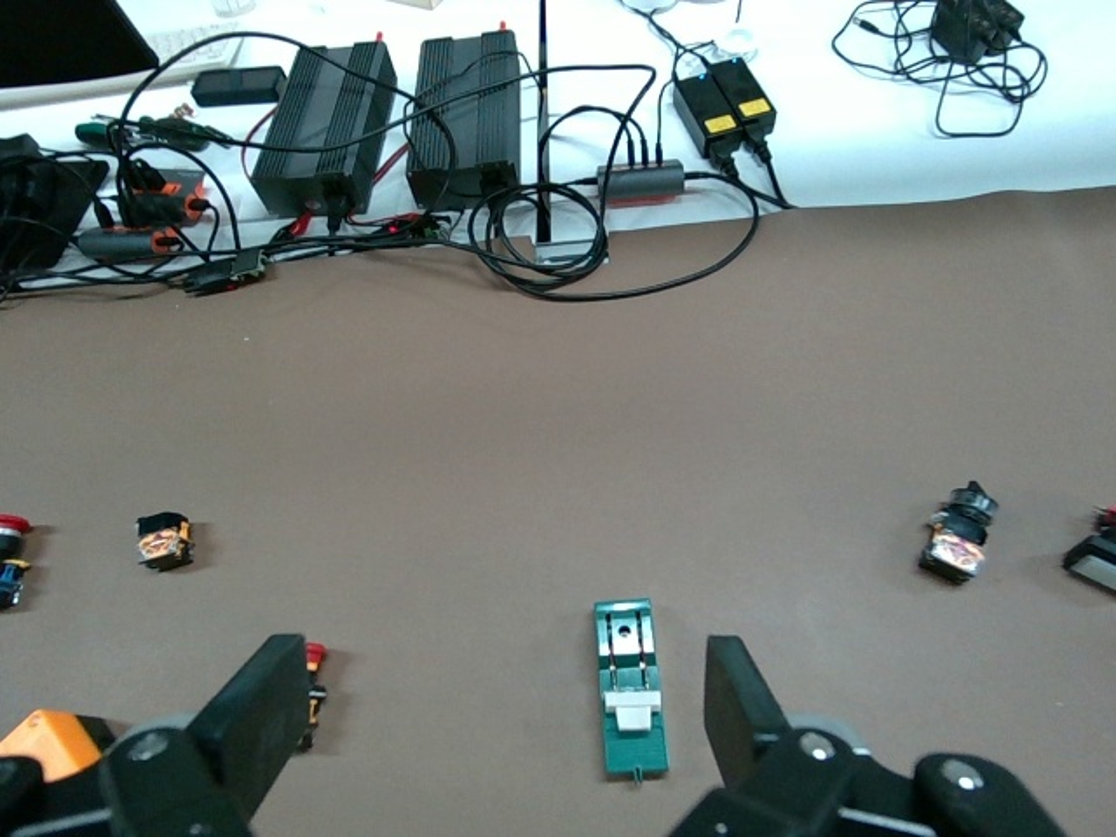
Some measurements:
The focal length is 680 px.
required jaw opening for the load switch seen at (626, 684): 44 mm
